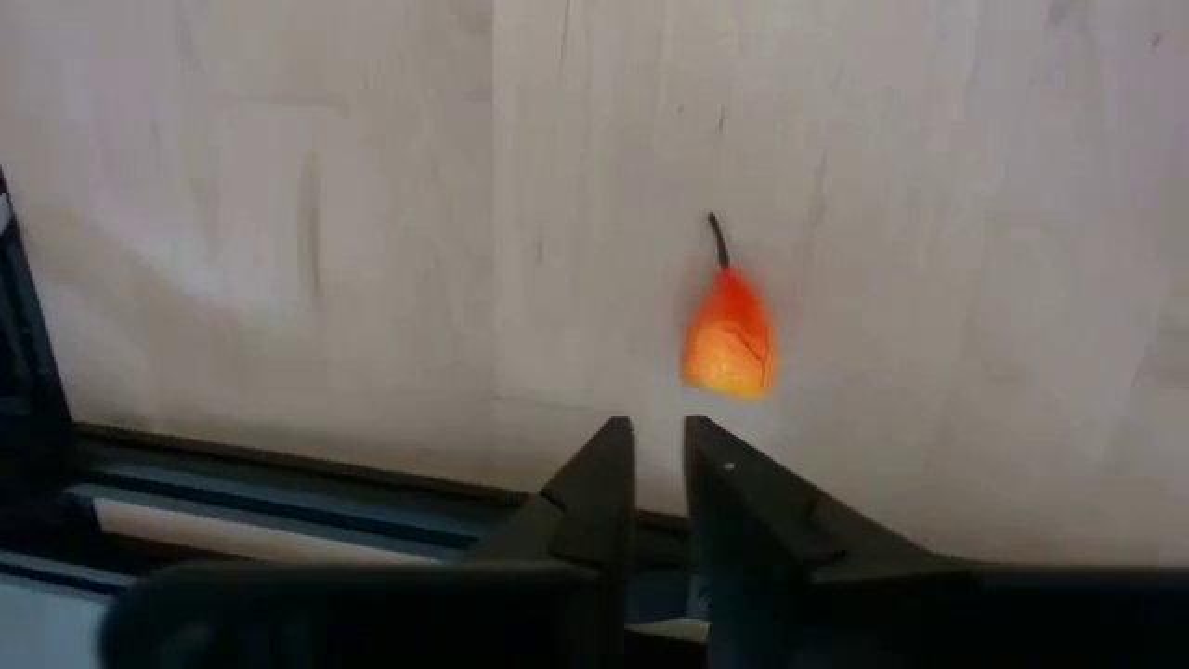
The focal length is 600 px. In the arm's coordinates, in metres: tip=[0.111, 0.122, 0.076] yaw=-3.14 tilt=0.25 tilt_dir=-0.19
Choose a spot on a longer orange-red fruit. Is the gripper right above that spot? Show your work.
Longer orange-red fruit: pixel (729, 355)
Spot straight below the gripper: (689, 337)
Gap right in the image ≈ 0.011 m
Gap up in the image ≈ -0.003 m
Image right, in the arm's axes = (cos(yaw), sin(yaw)) = (cos(-3.14), sin(-3.14)) = (-1.000, -0.002)
Image up, in the arm's axes = (-sin(yaw), cos(yaw)) = (0.002, -1.000)
Move = gap right · image right + gap up · image up = 0.011 · (-1.000, -0.002) + (-0.003) · (0.002, -1.000) = (-0.011, 0.003) m
Goal = tip + move = (0.111, 0.122) + (-0.011, 0.003) = (0.100, 0.125) m
Length of the move = √((-0.011)² + 0.003²) = 0.011 m
Lined up (within 0.02 m)? 0.011 < 0.02, so yes
